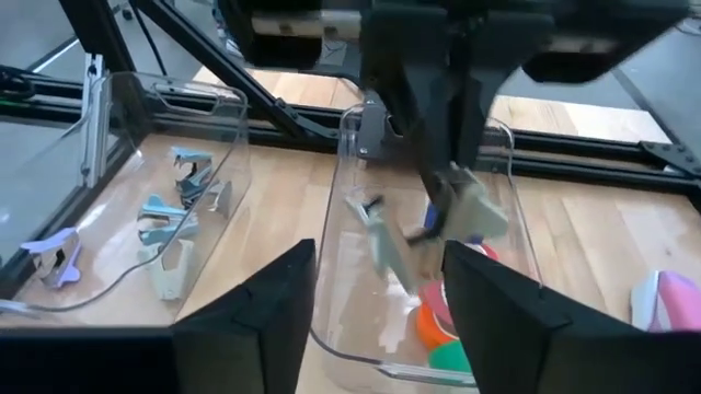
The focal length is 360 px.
Along the gripper's pointing direction, how far is the fingertip plane from the purple staple remover?
Answer:
182 millimeters
left or right of the jaws: the pink stapler
Answer:
Right
How far forward along the approach axis does the pink stapler sit relative to the gripper's fingertips?
Answer:
156 millimeters
If I wanted my jaws lined up with the purple staple remover, how far would I slide sideways?
Answer:
Left: 275 millimeters
on the wrist cam picture how far up or down is the pink stapler from where the fingers aim
Answer:
Down: 131 millimeters
